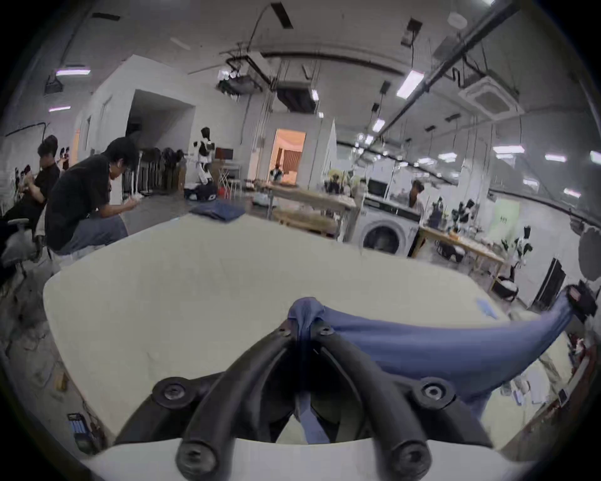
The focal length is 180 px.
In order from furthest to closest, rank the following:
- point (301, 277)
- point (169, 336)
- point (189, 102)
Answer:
point (189, 102)
point (301, 277)
point (169, 336)

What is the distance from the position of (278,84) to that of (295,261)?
18.464 ft

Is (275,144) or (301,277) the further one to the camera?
(275,144)

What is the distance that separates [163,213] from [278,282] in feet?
9.948

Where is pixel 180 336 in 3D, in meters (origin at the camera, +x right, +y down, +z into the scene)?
(-0.253, 0.202, 0.285)

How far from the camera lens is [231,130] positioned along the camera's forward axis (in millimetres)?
4901

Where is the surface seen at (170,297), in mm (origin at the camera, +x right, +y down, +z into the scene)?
(-336, 144, 366)

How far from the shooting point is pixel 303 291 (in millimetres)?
544

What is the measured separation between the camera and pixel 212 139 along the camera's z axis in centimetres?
432.0

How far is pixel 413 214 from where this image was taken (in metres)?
1.389

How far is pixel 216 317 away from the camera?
1.205 ft

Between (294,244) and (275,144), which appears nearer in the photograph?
(294,244)

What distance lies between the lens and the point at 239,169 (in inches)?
221.48

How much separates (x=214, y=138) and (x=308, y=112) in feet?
11.091

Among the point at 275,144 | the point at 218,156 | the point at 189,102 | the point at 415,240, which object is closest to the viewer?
the point at 415,240

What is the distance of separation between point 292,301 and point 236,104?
6.606 meters

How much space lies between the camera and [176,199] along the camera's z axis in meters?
3.233

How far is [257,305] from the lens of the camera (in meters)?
0.445

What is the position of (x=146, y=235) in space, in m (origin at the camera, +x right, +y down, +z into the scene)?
(-0.645, -0.022, 0.562)

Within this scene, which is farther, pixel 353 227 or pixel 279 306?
pixel 353 227

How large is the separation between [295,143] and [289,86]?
217.5 centimetres

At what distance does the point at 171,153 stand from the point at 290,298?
15.614 ft

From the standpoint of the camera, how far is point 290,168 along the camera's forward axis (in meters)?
6.183
